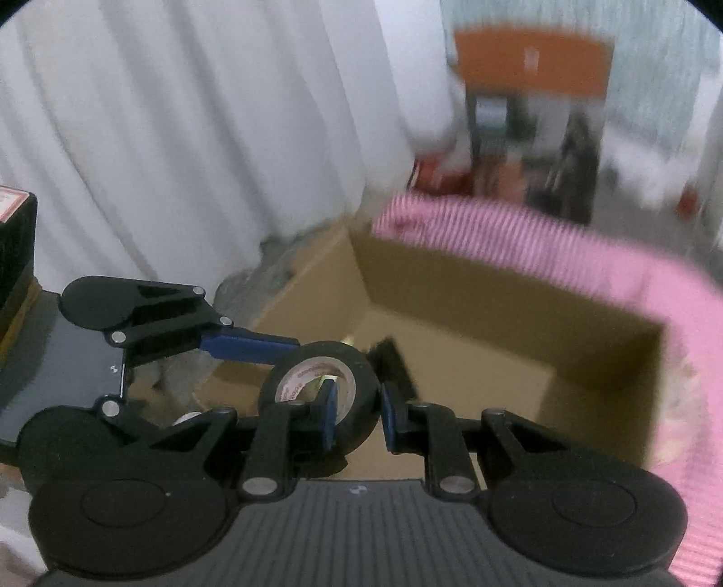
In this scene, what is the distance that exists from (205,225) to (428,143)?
3.275 ft

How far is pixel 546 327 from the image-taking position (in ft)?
0.85

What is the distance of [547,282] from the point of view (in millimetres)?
231

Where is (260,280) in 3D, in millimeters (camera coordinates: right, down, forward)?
(-385, -100, 1248)

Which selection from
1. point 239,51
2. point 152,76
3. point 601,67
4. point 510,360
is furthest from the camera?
point 239,51

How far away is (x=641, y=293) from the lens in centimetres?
29.2

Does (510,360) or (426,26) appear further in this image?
(426,26)

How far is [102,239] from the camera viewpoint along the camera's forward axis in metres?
0.79

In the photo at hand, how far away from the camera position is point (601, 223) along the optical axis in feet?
3.34

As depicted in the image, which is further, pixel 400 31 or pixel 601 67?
pixel 400 31

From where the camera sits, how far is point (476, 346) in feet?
1.08

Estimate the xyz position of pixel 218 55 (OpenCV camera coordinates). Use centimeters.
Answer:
(-46.3, -81.5, 79.0)

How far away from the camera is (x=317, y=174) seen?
1.24 m

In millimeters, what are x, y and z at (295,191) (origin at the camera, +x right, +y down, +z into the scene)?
(-259, -449, 1243)

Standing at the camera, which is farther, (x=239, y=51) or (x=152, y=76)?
(x=239, y=51)

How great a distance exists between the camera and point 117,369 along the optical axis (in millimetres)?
119

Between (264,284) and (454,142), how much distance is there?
3.608ft

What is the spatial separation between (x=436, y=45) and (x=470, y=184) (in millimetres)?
723

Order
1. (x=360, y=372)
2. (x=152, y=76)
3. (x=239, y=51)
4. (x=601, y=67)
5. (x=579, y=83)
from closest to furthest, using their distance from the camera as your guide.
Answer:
1. (x=360, y=372)
2. (x=601, y=67)
3. (x=579, y=83)
4. (x=152, y=76)
5. (x=239, y=51)

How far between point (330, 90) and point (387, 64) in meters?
0.24

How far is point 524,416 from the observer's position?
0.27 metres

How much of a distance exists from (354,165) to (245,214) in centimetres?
50.8

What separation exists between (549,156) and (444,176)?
1.480ft
